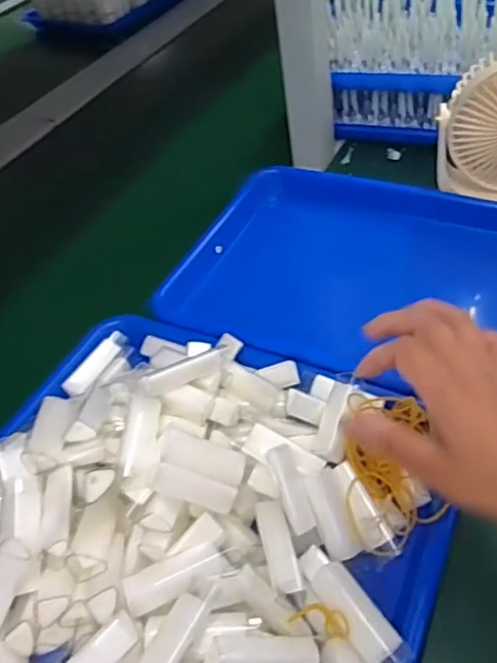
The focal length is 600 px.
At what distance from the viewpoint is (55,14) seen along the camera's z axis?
42.98 inches

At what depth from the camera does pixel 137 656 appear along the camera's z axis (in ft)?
1.100

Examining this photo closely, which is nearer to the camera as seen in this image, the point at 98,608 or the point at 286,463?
the point at 98,608

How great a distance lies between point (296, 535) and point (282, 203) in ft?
1.295

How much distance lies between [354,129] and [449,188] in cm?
18.3

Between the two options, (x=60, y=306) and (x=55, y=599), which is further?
(x=60, y=306)

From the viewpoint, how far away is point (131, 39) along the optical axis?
3.524ft

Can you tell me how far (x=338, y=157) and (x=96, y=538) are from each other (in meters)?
0.515

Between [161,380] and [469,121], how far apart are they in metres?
0.366

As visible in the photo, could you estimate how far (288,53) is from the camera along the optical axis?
1.966 ft

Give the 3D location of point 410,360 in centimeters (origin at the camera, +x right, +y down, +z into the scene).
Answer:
(9.2, 1.5, 33.0)

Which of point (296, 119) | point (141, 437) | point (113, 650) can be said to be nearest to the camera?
point (113, 650)

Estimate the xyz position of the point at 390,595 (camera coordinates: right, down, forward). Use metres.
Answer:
(0.087, 0.157, 0.366)

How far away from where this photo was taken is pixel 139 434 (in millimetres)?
417

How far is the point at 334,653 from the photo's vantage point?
13.21 inches

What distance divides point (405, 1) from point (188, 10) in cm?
61.8

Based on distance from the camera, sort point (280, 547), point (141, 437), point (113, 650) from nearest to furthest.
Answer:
point (113, 650) < point (280, 547) < point (141, 437)

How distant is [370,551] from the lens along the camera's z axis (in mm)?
382

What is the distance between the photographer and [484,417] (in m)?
0.298

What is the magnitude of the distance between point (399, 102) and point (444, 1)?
14.0 cm

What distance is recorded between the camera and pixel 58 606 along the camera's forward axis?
0.352 m

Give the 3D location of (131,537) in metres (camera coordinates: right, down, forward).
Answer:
(-0.070, 0.125, 0.388)

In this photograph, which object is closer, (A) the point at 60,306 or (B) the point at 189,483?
(B) the point at 189,483
